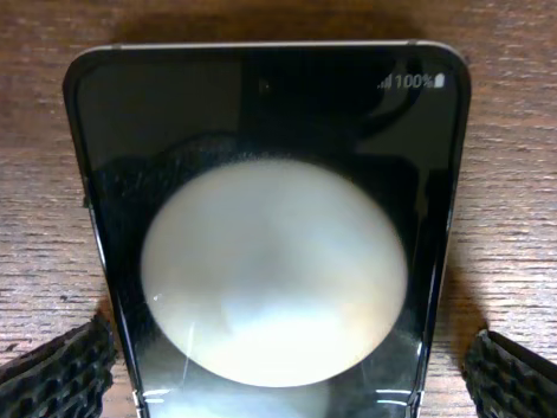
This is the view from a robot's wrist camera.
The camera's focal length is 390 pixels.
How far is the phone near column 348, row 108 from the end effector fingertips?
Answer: 5.9 centimetres.
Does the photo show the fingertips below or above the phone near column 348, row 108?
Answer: Below.
